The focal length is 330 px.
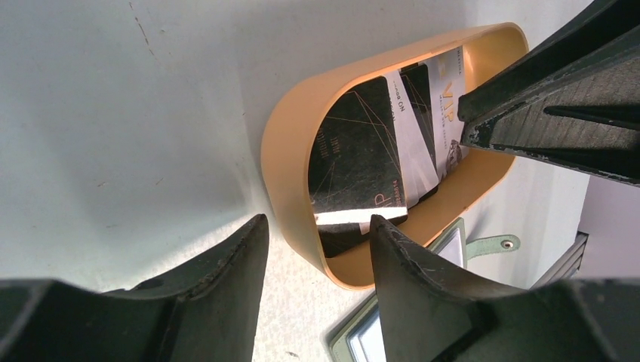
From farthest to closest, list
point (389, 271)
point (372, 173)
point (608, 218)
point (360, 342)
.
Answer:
1. point (608, 218)
2. point (360, 342)
3. point (372, 173)
4. point (389, 271)

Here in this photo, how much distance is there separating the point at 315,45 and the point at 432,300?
0.13 m

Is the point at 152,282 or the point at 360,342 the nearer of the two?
the point at 152,282

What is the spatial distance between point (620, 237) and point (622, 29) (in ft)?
2.12

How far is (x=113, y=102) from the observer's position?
0.11 m

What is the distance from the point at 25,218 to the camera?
0.346 ft

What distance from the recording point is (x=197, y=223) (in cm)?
14.2

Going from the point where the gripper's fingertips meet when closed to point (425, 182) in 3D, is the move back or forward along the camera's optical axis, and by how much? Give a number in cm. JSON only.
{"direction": "forward", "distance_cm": 5.6}

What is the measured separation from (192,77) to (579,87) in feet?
0.51

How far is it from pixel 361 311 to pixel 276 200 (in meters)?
0.13

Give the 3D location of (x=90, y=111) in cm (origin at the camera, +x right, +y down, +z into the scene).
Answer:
(-7.9, -2.4, 10.9)

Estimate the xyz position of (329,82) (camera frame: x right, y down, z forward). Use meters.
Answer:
(0.003, -0.041, 0.132)

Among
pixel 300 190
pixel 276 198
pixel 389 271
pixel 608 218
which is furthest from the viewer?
pixel 608 218

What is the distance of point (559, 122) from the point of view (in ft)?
0.46

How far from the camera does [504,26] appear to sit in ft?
0.59

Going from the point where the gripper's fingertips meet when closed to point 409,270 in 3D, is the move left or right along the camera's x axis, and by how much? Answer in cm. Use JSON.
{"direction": "right", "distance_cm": 2.4}

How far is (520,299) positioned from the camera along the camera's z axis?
0.04 meters

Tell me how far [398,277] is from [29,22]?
0.13 m

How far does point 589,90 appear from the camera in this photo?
13.1 cm

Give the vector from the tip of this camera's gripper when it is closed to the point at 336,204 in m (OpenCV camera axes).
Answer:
(0.009, -0.006, 0.016)

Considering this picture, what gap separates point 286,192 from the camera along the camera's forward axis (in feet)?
0.43

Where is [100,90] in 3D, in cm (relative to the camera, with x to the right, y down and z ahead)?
(-7.5, -3.1, 11.0)

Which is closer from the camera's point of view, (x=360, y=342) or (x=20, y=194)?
(x=20, y=194)

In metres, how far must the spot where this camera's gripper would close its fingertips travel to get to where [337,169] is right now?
0.03

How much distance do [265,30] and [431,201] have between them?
14.5 centimetres

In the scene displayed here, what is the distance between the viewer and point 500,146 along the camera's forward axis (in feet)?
0.51

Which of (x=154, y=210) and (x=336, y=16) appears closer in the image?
(x=154, y=210)
